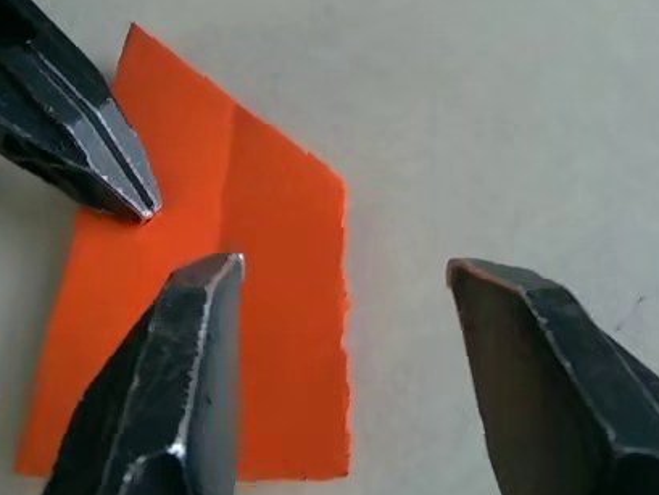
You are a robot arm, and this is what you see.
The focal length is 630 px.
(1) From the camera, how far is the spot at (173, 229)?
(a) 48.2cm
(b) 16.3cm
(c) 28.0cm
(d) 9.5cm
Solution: b
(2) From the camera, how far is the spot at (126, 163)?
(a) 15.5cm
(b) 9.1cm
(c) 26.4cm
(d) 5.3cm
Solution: a
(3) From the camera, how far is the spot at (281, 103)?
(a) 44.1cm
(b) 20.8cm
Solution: b
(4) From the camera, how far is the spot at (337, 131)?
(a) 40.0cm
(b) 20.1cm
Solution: b
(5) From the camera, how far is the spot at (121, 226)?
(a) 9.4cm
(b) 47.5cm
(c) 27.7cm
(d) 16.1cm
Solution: d
